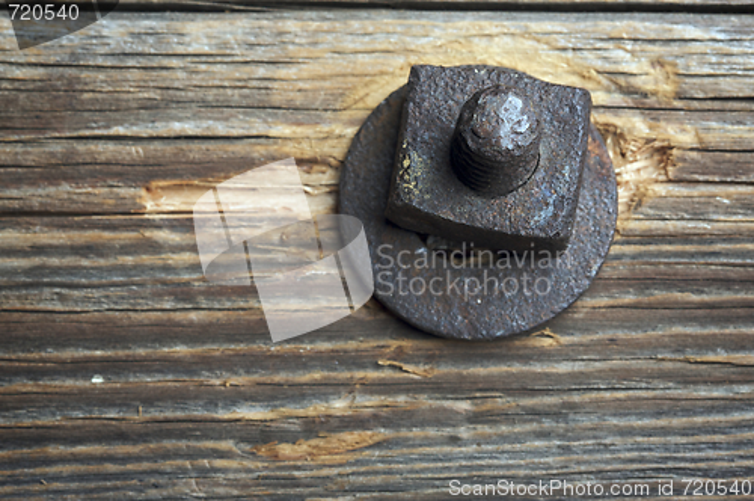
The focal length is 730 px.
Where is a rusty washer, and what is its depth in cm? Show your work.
Position in the image: (481, 199)
Opposite edges: (451, 70), (511, 332)
Size in pixels = sqrt((511 - 451)^2 + (332 - 70)^2) = 269 px
Physical size ≈ 7.2 cm
Depth = focal length * physical size / size in pixels = 730 * 7.2 / 269 = 19.5 cm
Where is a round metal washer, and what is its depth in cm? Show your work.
Position in the image: (463, 285)
Opposite edges: (340, 207), (590, 282)
Size in pixels = sqrt((590 - 340)^2 + (282 - 207)^2) = 261 px
Physical size ≈ 7.5 cm
Depth = focal length * physical size / size in pixels = 730 * 7.5 / 261 = 21.0 cm
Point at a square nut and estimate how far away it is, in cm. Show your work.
Position in the image: (474, 186)
Opposite edges: (397, 150), (582, 169)
Size in pixels = sqrt((582 - 397)^2 + (169 - 150)^2) = 186 px
Physical size ≈ 4.8 cm
Depth = focal length * physical size / size in pixels = 730 * 4.8 / 186 = 18.8 cm
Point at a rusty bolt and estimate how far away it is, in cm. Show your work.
Position in the image: (496, 141)
Opposite edges: (486, 193), (505, 86)
Size in pixels = sqrt((505 - 486)^2 + (193 - 86)^2) = 109 px
Physical size ≈ 2.6 cm
Depth = focal length * physical size / size in pixels = 730 * 2.6 / 109 = 17.4 cm
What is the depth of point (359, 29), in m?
0.22
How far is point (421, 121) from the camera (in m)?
0.19
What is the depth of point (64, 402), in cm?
22.4
